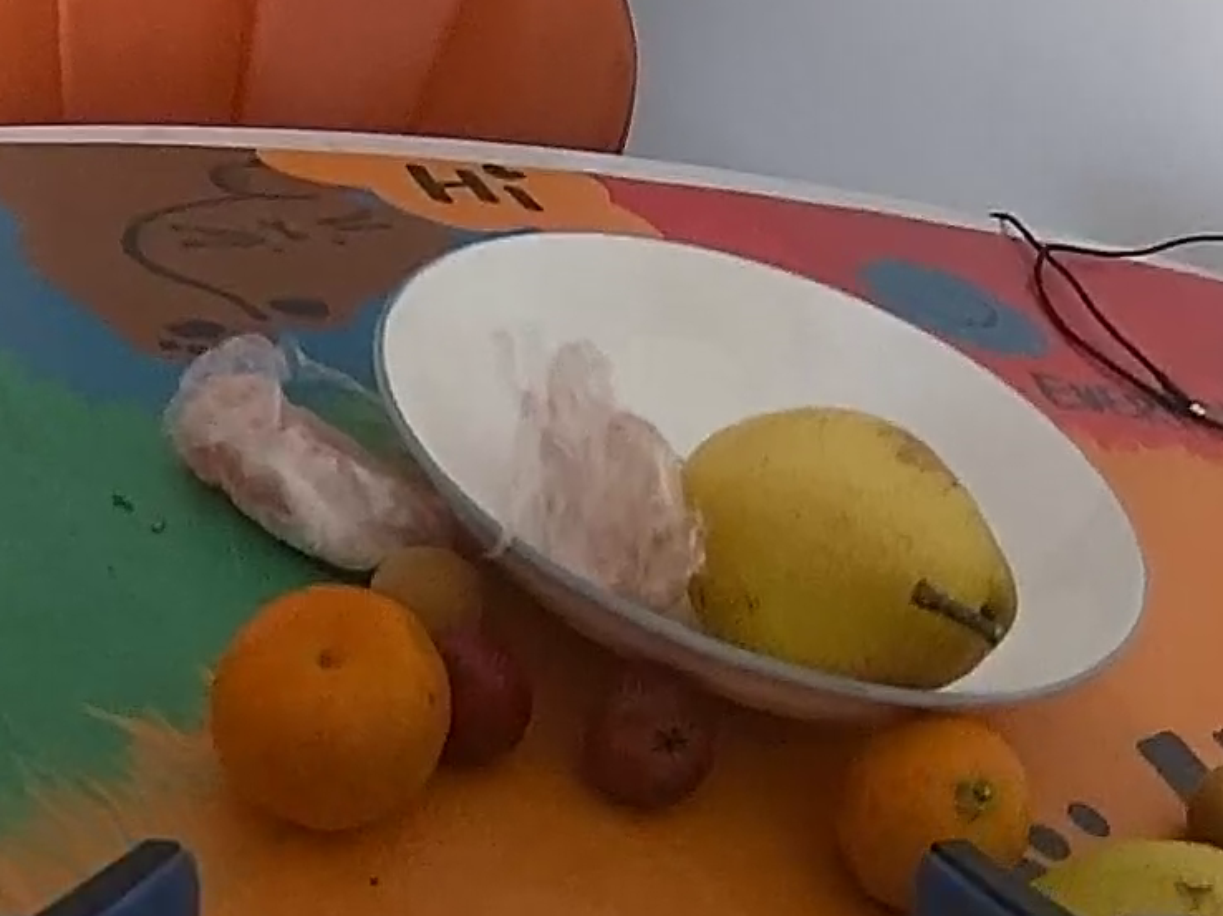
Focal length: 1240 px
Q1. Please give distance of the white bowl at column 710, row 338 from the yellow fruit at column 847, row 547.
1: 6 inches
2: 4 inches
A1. 1

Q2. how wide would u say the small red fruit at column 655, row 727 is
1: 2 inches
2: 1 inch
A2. 2

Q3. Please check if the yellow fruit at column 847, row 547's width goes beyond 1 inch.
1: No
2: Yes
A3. 2

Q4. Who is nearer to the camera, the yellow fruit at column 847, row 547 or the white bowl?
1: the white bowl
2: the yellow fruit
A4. 2

